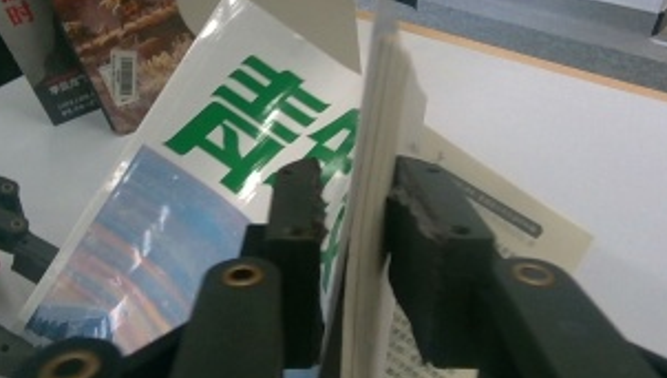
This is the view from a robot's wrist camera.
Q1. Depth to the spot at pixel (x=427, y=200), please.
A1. ~3.4 inches

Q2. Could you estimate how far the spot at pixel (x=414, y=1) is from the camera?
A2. ~58.3 inches

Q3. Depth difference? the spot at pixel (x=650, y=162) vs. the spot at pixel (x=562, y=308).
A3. ~9.7 inches

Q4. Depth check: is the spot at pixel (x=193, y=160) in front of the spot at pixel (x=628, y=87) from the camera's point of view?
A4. yes

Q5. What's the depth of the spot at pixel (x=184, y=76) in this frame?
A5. ~7.0 inches

